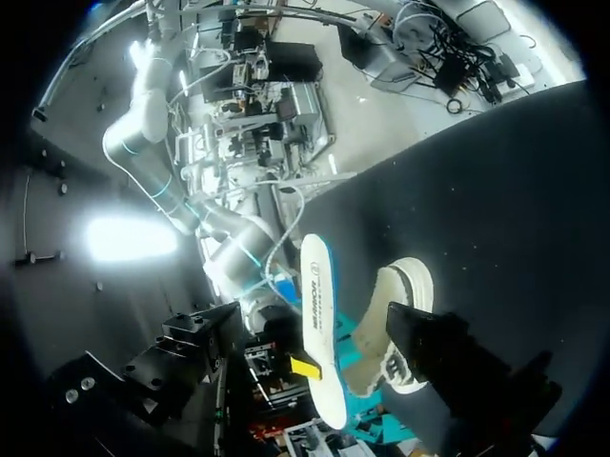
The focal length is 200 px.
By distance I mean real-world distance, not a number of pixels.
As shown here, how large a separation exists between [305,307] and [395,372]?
0.546ft

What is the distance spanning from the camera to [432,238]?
8.82 inches

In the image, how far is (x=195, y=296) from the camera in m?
4.58

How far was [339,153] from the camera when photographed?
1701 millimetres

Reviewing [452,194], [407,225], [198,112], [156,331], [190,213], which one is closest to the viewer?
[452,194]

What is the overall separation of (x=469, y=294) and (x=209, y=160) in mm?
1862

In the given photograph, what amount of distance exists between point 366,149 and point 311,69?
1.11 m

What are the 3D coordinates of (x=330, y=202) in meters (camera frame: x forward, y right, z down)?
(0.483, 0.035, -0.085)

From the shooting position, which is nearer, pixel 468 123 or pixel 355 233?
pixel 468 123

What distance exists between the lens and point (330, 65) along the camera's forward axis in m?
1.35

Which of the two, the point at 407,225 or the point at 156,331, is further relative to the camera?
the point at 156,331

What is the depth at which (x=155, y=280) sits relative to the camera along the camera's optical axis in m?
2.85

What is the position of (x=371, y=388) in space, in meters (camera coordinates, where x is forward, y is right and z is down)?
(0.203, 0.073, 0.200)

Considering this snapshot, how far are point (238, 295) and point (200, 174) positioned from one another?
3.930ft

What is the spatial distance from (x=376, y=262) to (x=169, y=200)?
59.7 centimetres

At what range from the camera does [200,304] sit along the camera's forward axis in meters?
4.65

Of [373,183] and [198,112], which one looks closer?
[373,183]

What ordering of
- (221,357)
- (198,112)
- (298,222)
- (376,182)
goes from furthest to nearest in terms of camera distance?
(198,112)
(298,222)
(376,182)
(221,357)

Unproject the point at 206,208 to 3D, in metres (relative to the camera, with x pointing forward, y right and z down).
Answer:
(0.559, -0.342, -0.091)

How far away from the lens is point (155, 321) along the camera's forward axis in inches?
95.64

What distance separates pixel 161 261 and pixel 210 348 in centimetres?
448.8

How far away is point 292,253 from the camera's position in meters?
1.38

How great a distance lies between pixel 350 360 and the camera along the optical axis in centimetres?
39.5
